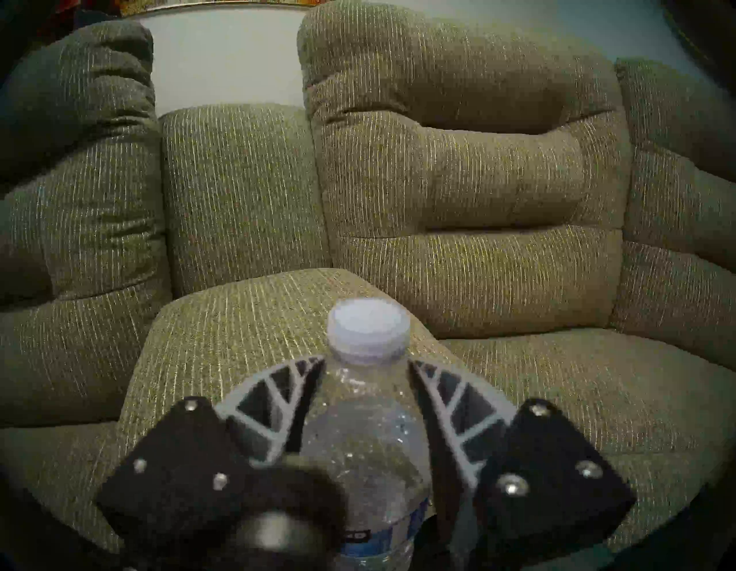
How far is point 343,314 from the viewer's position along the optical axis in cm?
9.6

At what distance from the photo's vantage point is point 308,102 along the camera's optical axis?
534 mm

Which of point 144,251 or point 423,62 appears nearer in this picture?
point 144,251

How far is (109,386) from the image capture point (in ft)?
1.075

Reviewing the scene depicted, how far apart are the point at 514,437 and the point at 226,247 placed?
0.523 m

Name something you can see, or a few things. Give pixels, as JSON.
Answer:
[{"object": "water bottle", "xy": [364, 450]}]

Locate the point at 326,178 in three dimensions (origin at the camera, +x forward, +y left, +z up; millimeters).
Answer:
(541, 74, 199)

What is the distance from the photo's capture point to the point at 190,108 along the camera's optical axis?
1.614ft

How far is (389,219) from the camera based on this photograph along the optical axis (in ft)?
1.626

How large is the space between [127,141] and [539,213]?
719 millimetres

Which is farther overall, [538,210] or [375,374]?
[538,210]

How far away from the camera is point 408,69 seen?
452mm

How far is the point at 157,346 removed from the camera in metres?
0.264

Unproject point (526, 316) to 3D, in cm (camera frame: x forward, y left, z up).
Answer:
(51.4, -31.3, -7.0)

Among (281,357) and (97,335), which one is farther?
(97,335)

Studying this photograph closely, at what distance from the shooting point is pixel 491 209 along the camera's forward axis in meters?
0.512

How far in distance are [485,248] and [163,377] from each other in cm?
52.4

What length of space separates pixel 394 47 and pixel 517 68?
0.794ft
